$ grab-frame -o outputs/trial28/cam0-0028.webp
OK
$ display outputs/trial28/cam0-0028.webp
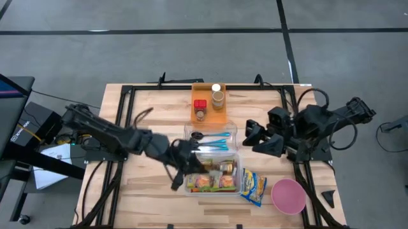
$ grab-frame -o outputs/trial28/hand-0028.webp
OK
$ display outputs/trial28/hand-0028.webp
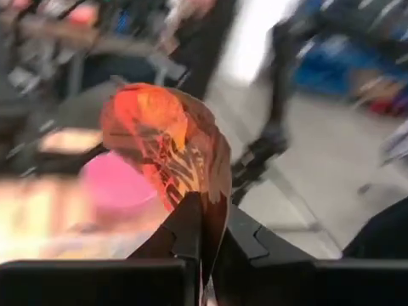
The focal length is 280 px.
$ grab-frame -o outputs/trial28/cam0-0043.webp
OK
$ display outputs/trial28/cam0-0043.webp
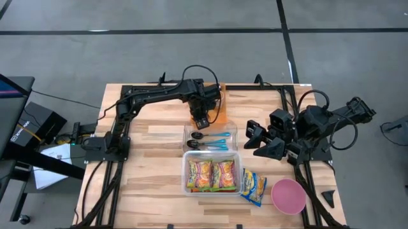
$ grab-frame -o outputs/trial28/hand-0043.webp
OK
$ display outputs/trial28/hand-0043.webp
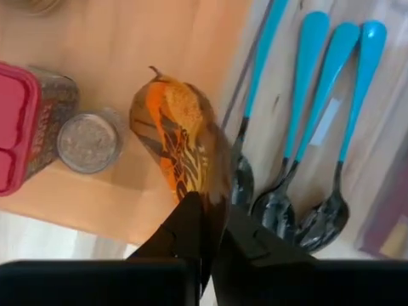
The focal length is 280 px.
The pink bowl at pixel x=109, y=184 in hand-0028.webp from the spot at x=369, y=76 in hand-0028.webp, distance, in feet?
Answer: About 15.8 feet
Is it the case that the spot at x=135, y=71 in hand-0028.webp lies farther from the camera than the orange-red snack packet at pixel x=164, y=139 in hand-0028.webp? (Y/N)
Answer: Y
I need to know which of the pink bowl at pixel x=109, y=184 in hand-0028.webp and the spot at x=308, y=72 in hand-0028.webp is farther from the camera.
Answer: The spot at x=308, y=72 in hand-0028.webp
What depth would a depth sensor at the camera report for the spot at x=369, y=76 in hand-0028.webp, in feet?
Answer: About 14.3 feet
